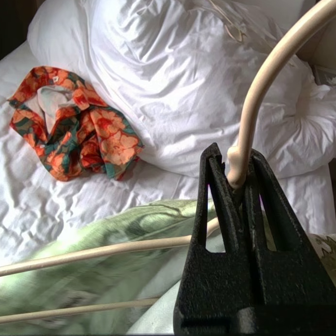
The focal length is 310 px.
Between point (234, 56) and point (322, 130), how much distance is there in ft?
1.209

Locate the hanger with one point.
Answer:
(263, 73)

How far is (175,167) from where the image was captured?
867 millimetres

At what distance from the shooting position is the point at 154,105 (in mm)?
822

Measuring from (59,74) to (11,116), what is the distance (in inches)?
7.07

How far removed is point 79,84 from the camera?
2.950 feet

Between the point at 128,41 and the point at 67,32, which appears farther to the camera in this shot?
the point at 67,32

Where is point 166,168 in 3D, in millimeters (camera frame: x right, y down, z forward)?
(-3, 0, 881)

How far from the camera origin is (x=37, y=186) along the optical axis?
0.819 m

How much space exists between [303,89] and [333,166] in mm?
742

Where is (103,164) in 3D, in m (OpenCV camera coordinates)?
(-0.163, -0.008, 0.827)

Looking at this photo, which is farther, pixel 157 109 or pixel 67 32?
pixel 67 32

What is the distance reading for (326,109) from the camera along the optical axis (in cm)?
98.0

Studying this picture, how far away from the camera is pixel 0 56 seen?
1817 millimetres

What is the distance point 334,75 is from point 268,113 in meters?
0.893

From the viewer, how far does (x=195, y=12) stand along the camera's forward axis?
32.47 inches

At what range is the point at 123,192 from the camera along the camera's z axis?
2.747 ft

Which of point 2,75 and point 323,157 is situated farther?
point 2,75
